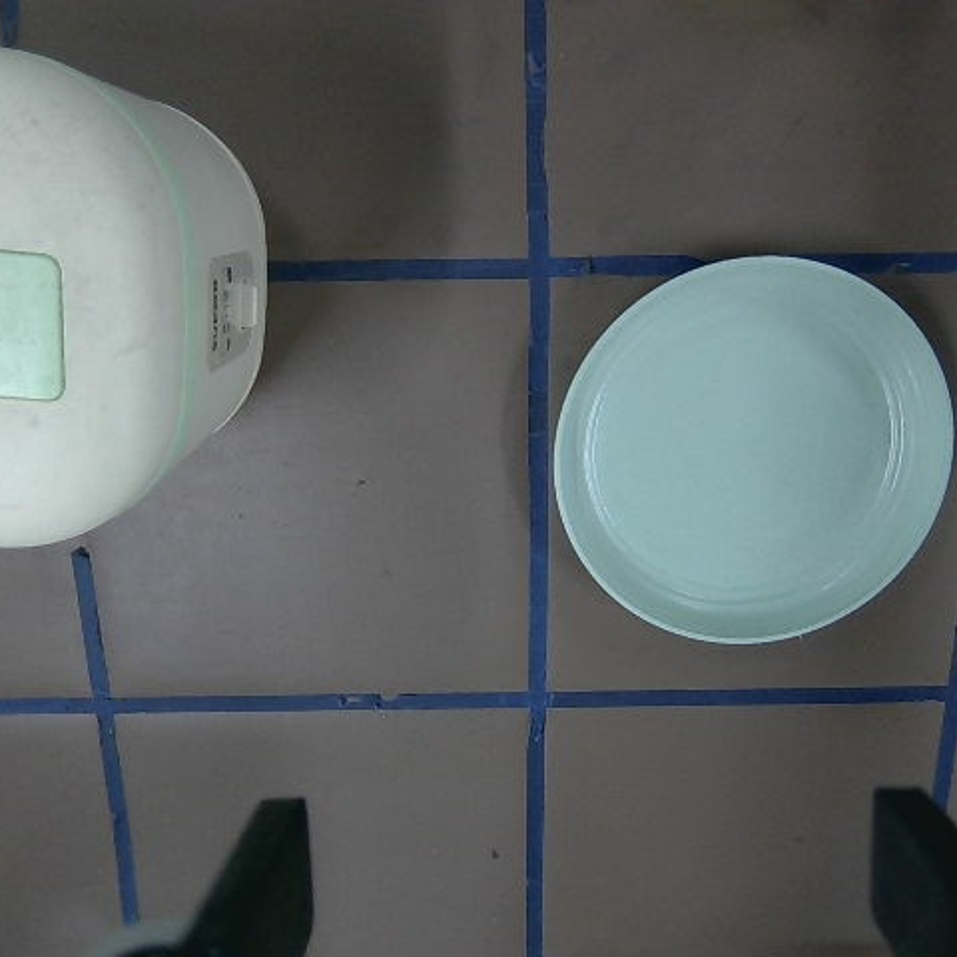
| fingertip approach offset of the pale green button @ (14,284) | 12.8 cm |
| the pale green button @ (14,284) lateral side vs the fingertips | left |
